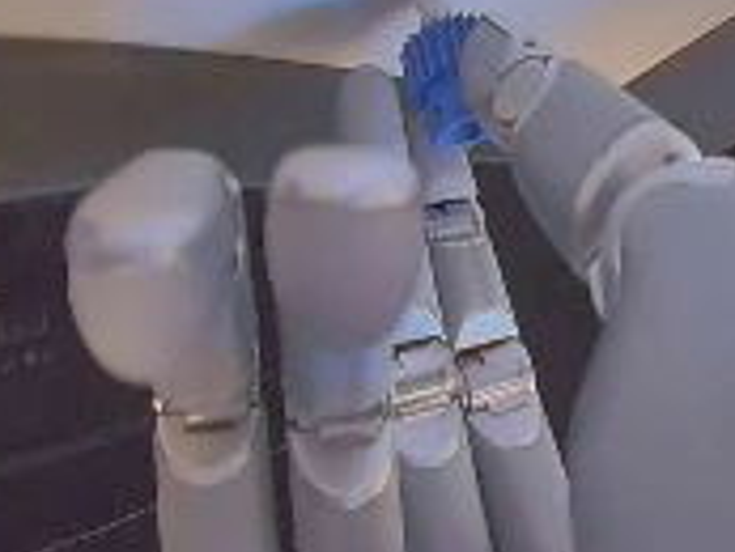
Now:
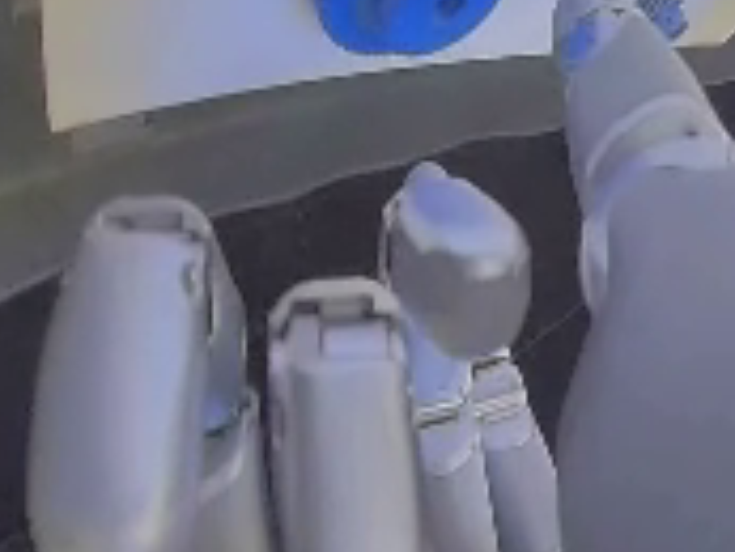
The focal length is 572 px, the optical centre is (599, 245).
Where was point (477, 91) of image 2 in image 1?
[93, 101]
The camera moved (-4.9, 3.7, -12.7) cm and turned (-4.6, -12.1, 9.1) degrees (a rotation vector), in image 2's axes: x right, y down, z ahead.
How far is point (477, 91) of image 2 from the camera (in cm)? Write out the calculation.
In image 1: (93, 101)
Lens distortion: too large to triangulate
Estimated depth: about 25.9 cm
